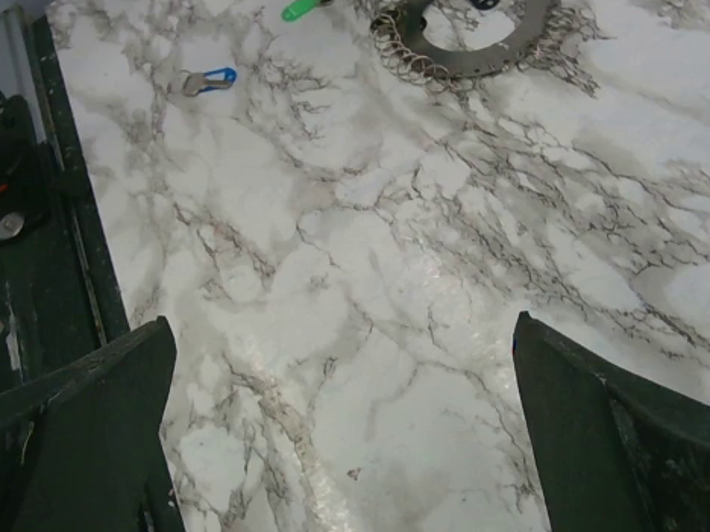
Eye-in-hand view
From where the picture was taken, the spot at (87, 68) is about 63 centimetres away.
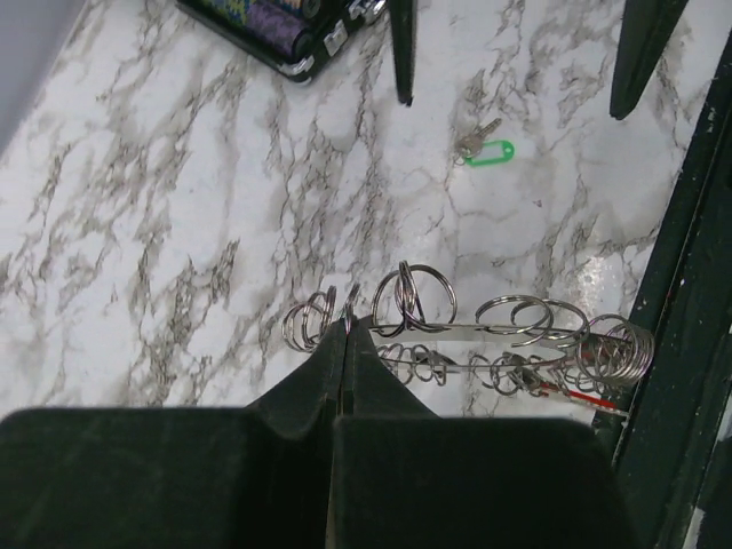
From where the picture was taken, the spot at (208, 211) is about 48 centimetres away.
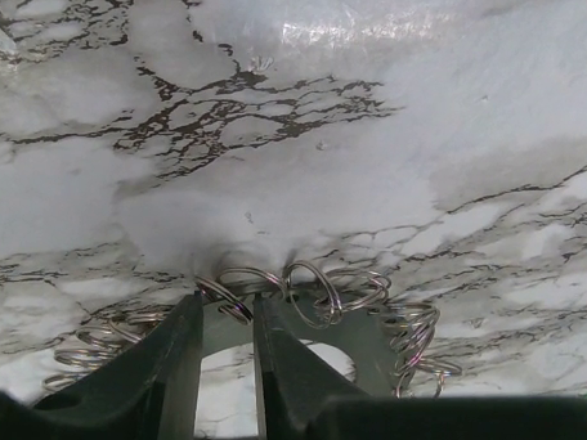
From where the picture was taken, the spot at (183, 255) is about 15 centimetres away.
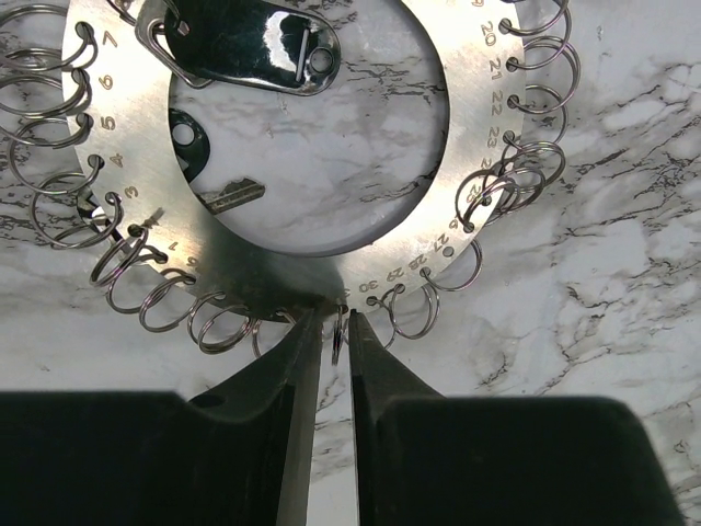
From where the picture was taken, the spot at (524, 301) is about 18 centimetres away.
